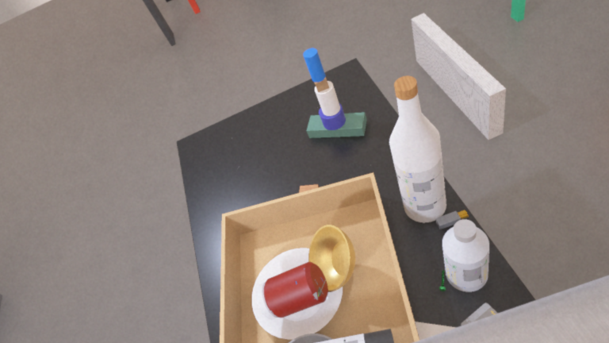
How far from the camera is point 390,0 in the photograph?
2593 millimetres

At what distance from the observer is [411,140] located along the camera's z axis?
0.65m

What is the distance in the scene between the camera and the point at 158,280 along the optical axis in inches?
72.91

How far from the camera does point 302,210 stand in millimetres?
862

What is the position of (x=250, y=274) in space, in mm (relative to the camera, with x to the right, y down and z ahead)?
(-103, 195, 839)

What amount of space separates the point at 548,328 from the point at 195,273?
5.642 ft

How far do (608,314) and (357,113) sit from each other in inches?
30.28

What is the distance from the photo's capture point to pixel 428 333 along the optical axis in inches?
26.90

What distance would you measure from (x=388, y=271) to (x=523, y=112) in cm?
137.2

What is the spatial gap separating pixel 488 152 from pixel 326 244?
3.984 ft

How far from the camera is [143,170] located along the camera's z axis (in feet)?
7.60

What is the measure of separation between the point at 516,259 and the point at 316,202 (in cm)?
95.4

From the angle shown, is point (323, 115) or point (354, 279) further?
point (323, 115)

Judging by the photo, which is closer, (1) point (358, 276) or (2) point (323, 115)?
(1) point (358, 276)

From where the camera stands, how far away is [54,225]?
7.407ft

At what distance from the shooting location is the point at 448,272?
2.278ft

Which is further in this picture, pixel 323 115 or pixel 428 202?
pixel 323 115

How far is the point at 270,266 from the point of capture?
0.81 meters

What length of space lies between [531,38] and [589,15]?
0.906ft

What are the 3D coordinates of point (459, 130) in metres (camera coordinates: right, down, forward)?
(0.653, -0.172, 1.867)

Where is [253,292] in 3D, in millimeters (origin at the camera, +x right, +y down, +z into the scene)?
(-91, 216, 788)
